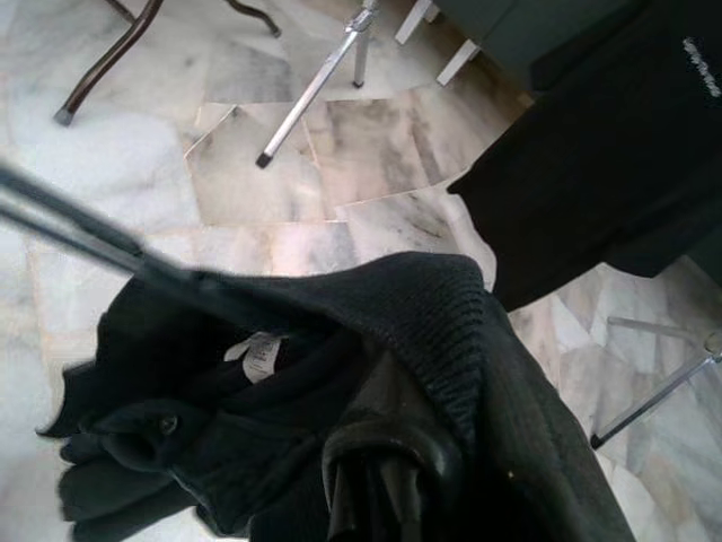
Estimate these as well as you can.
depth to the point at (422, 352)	65 mm
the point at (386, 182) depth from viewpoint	1212 mm
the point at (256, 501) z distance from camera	130 mm
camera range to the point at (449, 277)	75 mm
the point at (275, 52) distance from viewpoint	1223 mm
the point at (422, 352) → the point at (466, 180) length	1130 mm
